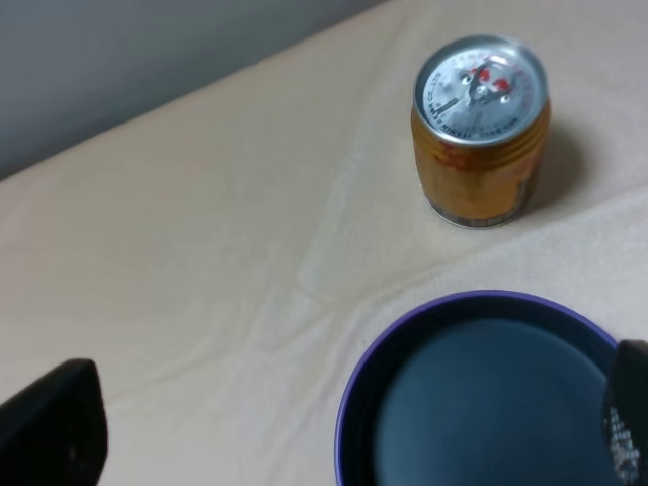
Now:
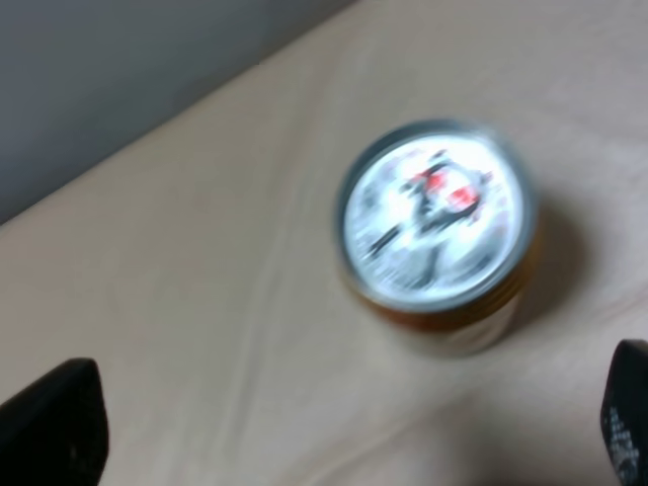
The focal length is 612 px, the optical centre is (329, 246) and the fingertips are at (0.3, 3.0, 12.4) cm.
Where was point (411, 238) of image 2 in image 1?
[465, 106]
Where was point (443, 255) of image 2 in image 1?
[486, 117]
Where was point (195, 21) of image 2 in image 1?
out of view
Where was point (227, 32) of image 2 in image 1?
out of view
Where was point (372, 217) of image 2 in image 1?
[440, 92]
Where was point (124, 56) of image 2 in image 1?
out of view
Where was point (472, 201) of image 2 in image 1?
[506, 87]
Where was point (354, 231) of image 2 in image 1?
[428, 99]
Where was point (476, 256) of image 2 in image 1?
[507, 119]
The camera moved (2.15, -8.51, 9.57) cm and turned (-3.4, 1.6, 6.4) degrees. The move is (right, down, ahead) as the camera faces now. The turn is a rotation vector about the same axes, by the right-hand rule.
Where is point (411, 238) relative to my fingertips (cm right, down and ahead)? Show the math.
Same point in image 1: (465, 106)
Lens distortion: small
With the camera's turn undone = (465, 106) rotated by (3.4, -1.6, -6.4) degrees = (431, 55)
Parallax in y = 55 - 238 = -183 px
Pixels from centre = 55 - 246 = -191 px
Depth = (focal length * move down - pixels from centre * move ahead) / parallax = (612 * (-8.51) - (-191) * 9.57) / (-183) = (-5208.12 - (-1827.87)) / (-183) = -3380.25 / (-183) = 18.5 cm
Right of the camera = (x - centre x) * depth / focal length = (411 - 329) * 18.5 / 612 = 2.5 cm
Down from the camera = (y - centre y) * depth / focal length = (238 - 246) * 18.5 / 612 = -0.2 cm
From the fingertips = (right, down, depth) - fingertips = (2.5, -0.2, 18.5) - (0.3, 3.0, 12.4) = (2.2, -3.2, 6.1) cm
If I closed now, would that point be between the fingertips? no
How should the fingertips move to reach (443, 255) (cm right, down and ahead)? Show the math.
Same point in image 1: (486, 117)
Lens distortion: small
With the camera's turn undone = (486, 117) rotated by (3.4, -1.6, -6.4) degrees = (453, 64)
Parallax in y = 64 - 255 = -191 px
Pixels from centre = 64 - 246 = -182 px
Depth = (focal length * move down - pixels from centre * move ahead) / parallax = (612 * (-8.51) - (-182) * 9.57) / (-191) = (-5208.12 - (-1741.74)) / (-191) = -3466.38 / (-191) = 18.1 cm
Right of the camera = (x - centre x) * depth / focal length = (443 - 329) * 18.1 / 612 = 3.4 cm
Down from the camera = (y - centre y) * depth / focal length = (255 - 246) * 18.1 / 612 = 0.3 cm
From the fingertips = (right, down, depth) - fingertips = (3.4, 0.3, 18.1) - (0.3, 3.0, 12.4) = (3.1, -2.7, 5.7) cm
If I closed now, would that point be between the fingertips? no
